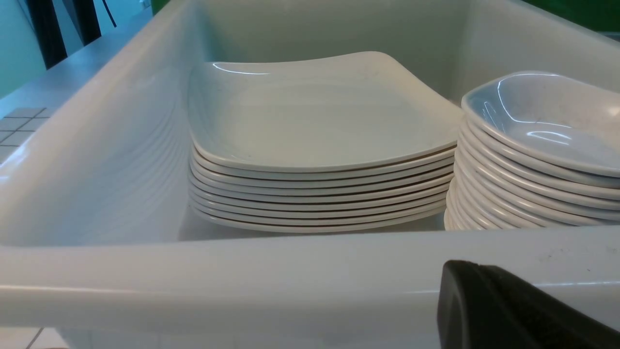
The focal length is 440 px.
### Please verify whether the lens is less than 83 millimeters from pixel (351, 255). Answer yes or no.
no

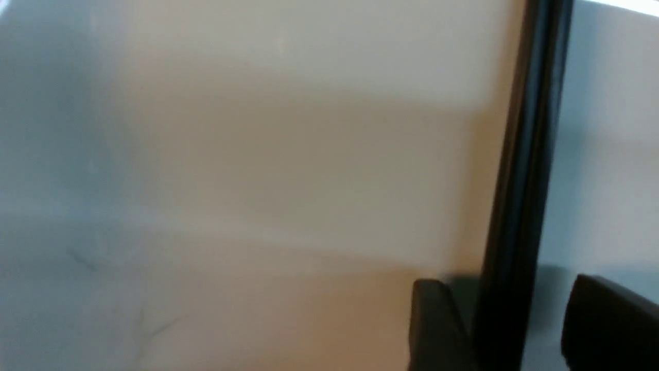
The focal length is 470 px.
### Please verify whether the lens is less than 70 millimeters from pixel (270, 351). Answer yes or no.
no

